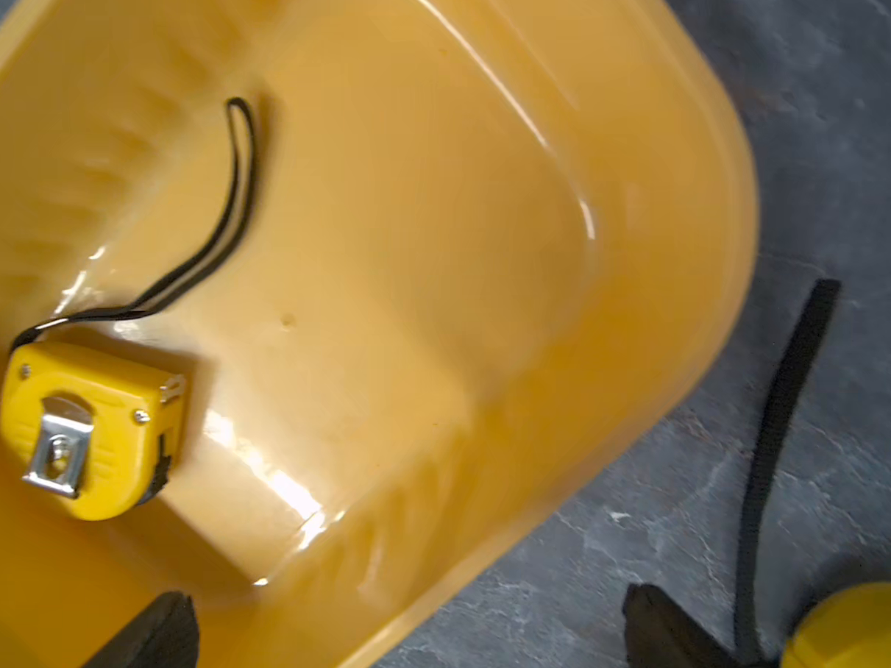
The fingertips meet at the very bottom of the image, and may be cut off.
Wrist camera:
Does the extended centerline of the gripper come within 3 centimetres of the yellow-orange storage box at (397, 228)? No
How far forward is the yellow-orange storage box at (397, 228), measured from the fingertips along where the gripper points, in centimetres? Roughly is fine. ~11 centimetres
